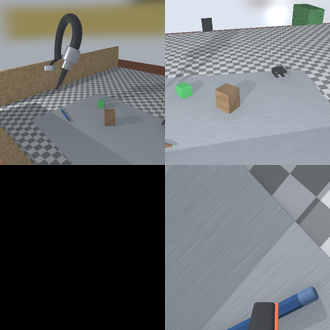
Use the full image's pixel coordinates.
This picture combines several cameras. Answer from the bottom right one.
Q: What's the depth of the pencil at (283,311) in this frame, in inches?
A: 7.6 in
Q: Say the depth of point (292,173). In inches, please.
A: 7.8 in
Q: What's the z-distance of point (185,280) from the camera, in inches?
A: 9.2 in
Q: Point (206,318) is less than 20 in from camera, true? Answer yes or no.
A: yes
Q: does point (195,225) sit further than 4.1 in away from the lens
Answer yes or no.
A: yes
Q: Is point (262,190) at less than 5 in from the camera? Answer yes or no.
A: no
Q: What's the z-distance of point (193,293) from the camera, in inches?
A: 9.1 in
